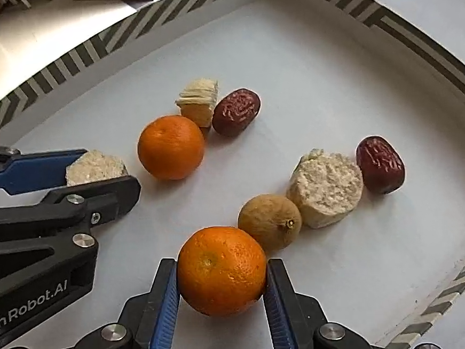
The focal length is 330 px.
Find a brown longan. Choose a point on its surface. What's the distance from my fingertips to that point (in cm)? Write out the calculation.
Where the fingertips would meet: pixel (218, 276), depth ~ 12.9 cm
Brown longan: pixel (270, 222), depth ~ 12.3 cm
Forward = object depth - fingertip depth = 12.3 - 12.9 = -0.6 cm
Right of the fingertips ~ 2.0 cm
Down from the fingertips ~ -2.3 cm
Distance = sqrt(forward**2 + right**2 + down**2) = sqrt((-0.6)**2 + 2.0**2 + (-2.3)**2) = 3.1 cm
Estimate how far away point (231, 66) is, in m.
0.192
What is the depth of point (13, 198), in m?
0.175
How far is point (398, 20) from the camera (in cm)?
14.7
